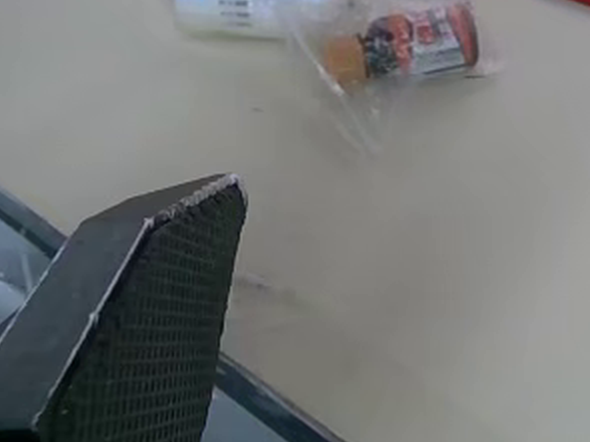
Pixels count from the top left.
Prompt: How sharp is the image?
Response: Somewhat blurry and low resolution.

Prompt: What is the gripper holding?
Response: The gripper doesn't appear to be holding anything.

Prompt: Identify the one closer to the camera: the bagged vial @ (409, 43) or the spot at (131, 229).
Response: The spot at (131, 229) is in front.

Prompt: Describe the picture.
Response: A dark, textured gripper finger extends over a pale beige surface with a small orange-capped bottle in a clear plastic bag and part of a white item near the top edge.

